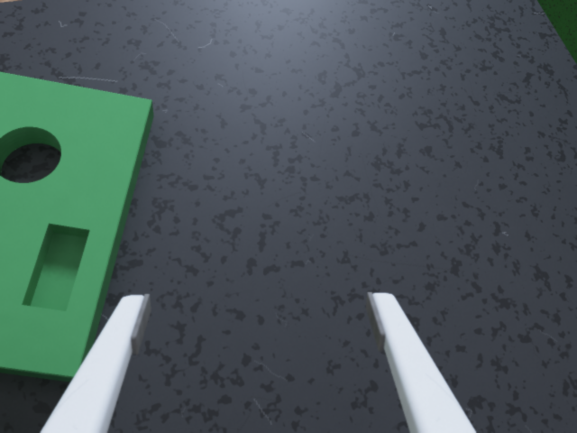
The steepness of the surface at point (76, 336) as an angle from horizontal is 0 deg.
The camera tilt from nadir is 27 deg.
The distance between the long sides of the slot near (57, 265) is 1.8 cm.
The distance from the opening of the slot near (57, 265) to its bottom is 1.1 cm.
